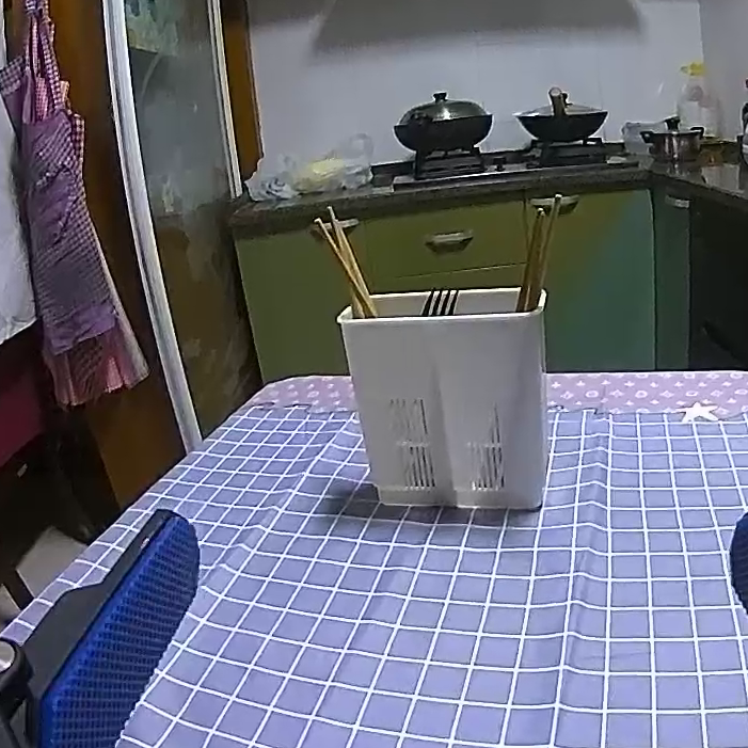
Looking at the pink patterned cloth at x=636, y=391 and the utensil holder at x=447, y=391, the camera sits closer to the utensil holder.
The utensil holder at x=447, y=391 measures 13.8 centimeters across.
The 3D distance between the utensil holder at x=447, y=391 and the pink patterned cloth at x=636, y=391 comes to 27.9 centimeters.
